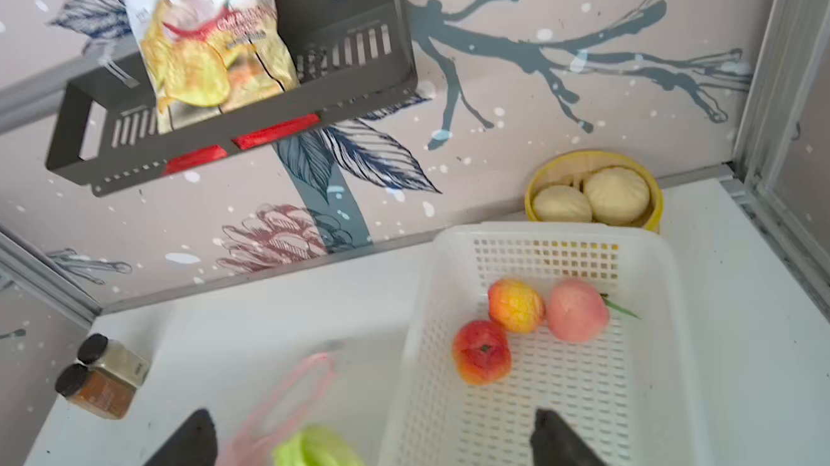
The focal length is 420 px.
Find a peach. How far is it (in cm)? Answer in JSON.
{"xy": [515, 302], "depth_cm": 49.9}
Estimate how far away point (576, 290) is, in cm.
47.9
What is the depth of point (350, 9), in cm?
44.4
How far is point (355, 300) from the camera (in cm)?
66.5
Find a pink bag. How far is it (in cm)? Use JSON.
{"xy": [243, 456], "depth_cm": 56.2}
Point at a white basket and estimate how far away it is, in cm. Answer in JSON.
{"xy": [620, 386], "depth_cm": 46.0}
